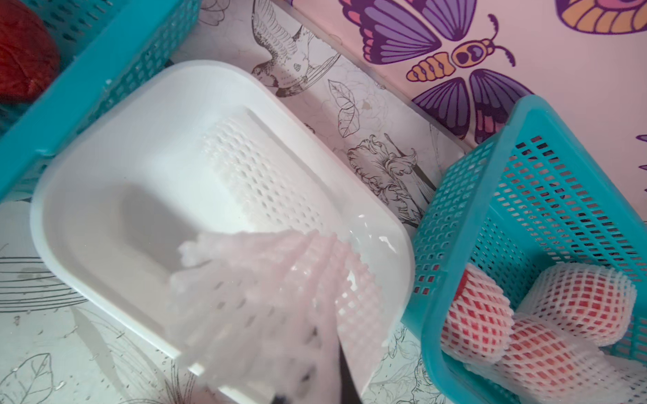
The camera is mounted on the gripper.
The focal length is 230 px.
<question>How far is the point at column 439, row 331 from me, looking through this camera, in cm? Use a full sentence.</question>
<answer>The point at column 439, row 331 is at a depth of 15.8 centimetres.</answer>
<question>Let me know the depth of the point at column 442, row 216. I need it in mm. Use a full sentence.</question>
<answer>The estimated depth of the point at column 442, row 216 from the camera is 245 millimetres.</answer>
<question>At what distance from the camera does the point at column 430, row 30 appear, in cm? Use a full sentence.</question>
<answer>The z-distance from the camera to the point at column 430, row 30 is 25.1 centimetres.</answer>
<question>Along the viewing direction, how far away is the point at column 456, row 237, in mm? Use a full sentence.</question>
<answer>Seen from the camera, the point at column 456, row 237 lies at a depth of 175 millimetres.</answer>
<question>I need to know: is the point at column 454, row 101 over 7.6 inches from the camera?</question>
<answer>Yes</answer>
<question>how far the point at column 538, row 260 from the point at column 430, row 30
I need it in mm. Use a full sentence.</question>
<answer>Taking depth into account, the point at column 538, row 260 and the point at column 430, row 30 are 337 millimetres apart.</answer>
